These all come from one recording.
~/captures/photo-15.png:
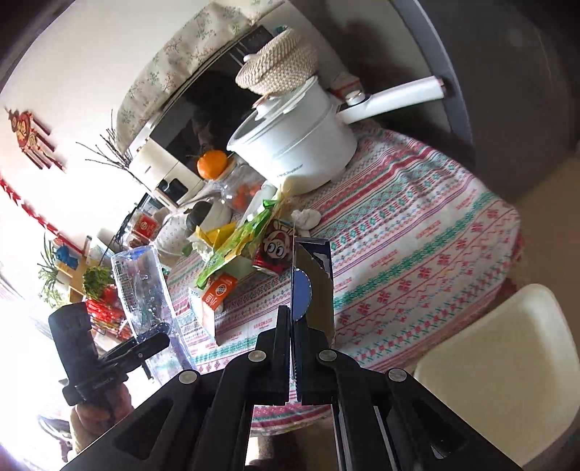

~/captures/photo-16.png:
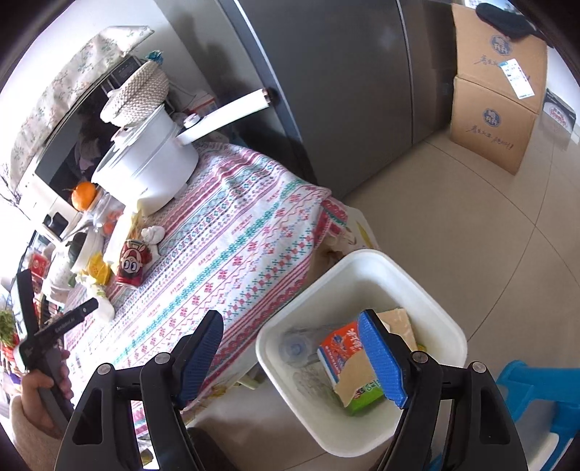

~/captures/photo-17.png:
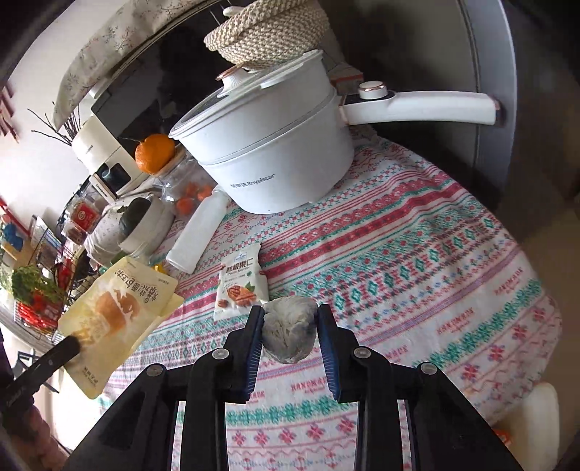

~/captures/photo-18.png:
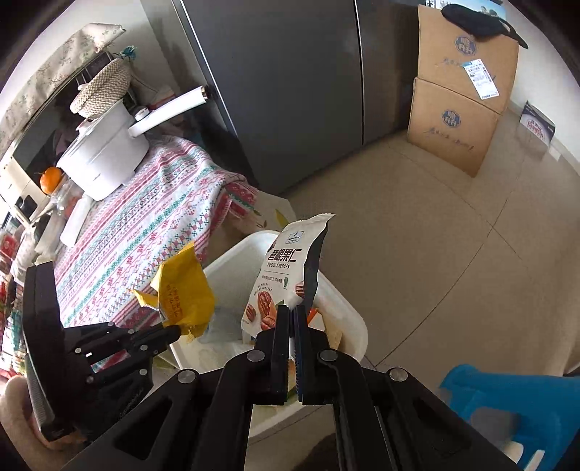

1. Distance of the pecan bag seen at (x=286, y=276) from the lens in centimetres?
Estimated at 13.9 cm.
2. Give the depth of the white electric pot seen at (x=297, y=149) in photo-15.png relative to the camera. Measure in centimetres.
Its depth is about 34.7 cm.
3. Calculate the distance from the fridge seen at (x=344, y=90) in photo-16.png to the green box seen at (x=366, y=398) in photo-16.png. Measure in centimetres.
approx 59.9 cm
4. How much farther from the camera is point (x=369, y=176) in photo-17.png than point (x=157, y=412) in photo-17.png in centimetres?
23.2 cm more distance.
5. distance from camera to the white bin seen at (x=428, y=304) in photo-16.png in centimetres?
23.5 cm.
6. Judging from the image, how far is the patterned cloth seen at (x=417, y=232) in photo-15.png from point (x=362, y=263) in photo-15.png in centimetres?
8.4 cm
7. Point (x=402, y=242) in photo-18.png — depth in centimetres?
About 54.5 cm from the camera.
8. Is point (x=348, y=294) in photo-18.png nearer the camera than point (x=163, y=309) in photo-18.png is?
No
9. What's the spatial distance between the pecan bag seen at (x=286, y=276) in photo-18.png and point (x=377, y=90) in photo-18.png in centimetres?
Approximately 71.8 cm.
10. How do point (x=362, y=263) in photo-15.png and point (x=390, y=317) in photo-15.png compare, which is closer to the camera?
Point (x=390, y=317) in photo-15.png, it seems.
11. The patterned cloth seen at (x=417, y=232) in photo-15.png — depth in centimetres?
Close to 24.9 cm.
